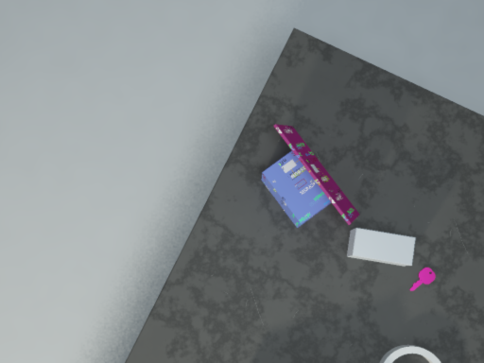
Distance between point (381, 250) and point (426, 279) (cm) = 10.0
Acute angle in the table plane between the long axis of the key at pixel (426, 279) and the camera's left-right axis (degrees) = 39
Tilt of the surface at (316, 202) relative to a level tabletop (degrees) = 0
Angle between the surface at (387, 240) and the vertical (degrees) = 90
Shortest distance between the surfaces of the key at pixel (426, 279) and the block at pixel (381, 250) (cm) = 2.5
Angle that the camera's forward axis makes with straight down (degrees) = 8
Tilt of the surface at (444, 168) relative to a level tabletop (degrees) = 0
